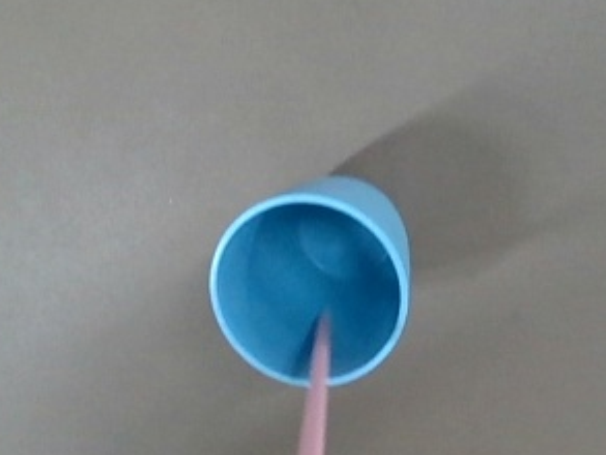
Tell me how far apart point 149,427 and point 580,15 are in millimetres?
313

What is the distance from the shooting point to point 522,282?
39.8 cm

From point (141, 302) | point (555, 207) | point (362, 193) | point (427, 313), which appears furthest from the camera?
point (141, 302)

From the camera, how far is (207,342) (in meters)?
0.438

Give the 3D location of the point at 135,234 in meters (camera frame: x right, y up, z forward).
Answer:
(-0.089, -0.005, 0.435)

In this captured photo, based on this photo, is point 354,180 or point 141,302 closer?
point 354,180

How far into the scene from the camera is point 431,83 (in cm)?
38.5

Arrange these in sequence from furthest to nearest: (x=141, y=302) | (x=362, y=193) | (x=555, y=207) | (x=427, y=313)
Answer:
1. (x=141, y=302)
2. (x=427, y=313)
3. (x=555, y=207)
4. (x=362, y=193)

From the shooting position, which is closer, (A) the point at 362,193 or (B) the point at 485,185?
(A) the point at 362,193

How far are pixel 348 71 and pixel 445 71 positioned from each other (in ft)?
0.150

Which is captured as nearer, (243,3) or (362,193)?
(362,193)

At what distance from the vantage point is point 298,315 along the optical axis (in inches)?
14.57

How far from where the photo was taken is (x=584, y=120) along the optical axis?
1.229 ft

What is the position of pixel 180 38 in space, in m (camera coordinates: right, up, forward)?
(-0.058, 0.090, 0.405)

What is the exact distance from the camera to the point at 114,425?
1.521ft

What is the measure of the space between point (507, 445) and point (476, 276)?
9.8 centimetres

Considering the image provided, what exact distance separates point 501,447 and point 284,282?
0.156m

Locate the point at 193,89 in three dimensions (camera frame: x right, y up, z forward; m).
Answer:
(-0.054, 0.066, 0.410)

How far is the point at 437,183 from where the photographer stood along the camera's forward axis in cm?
39.5

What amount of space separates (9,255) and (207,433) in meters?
0.149

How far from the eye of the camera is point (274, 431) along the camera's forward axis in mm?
443

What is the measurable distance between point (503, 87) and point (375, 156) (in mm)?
68

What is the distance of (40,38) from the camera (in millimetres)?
420
